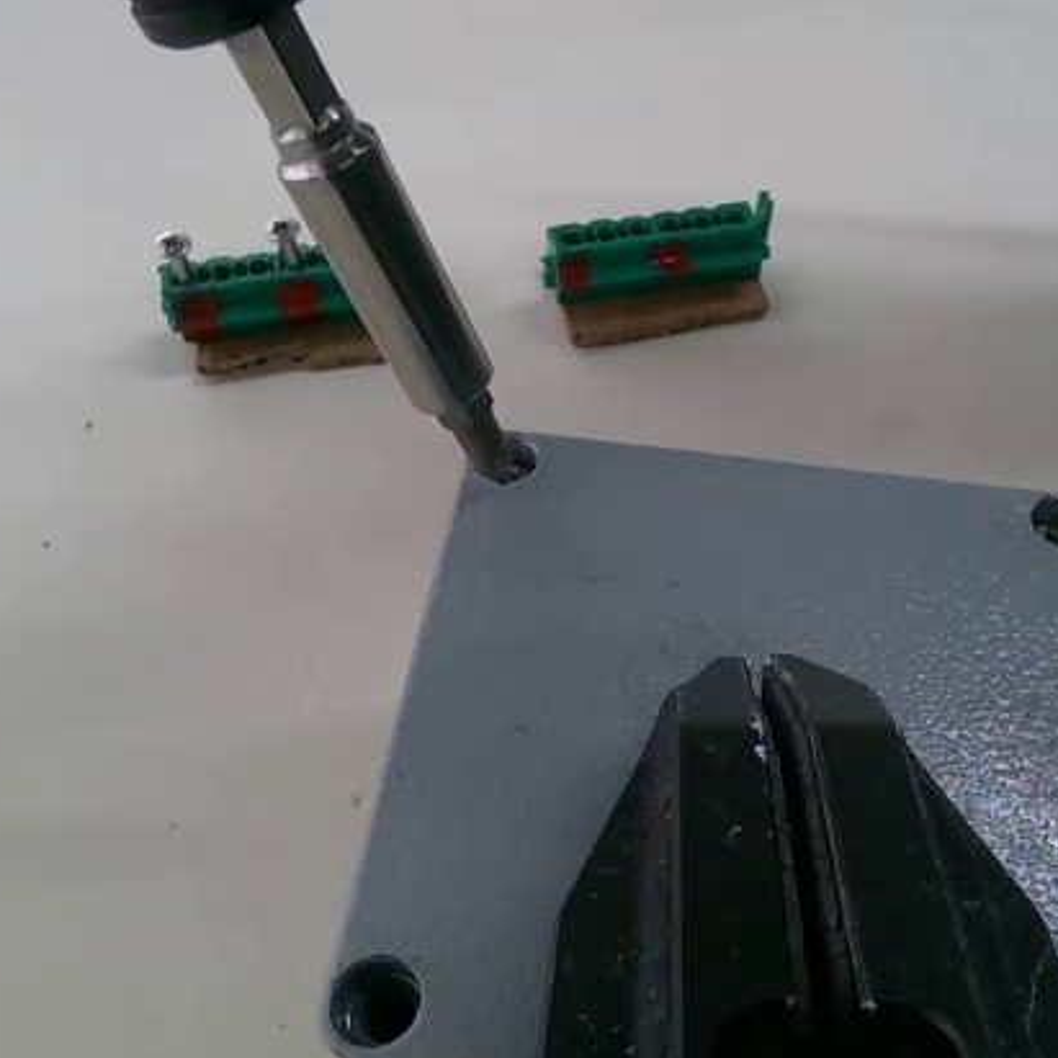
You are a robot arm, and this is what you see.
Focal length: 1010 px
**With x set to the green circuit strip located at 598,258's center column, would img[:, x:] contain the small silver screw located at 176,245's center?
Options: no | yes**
no

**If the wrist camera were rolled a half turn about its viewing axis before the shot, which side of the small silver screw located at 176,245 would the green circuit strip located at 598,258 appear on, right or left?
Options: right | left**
left

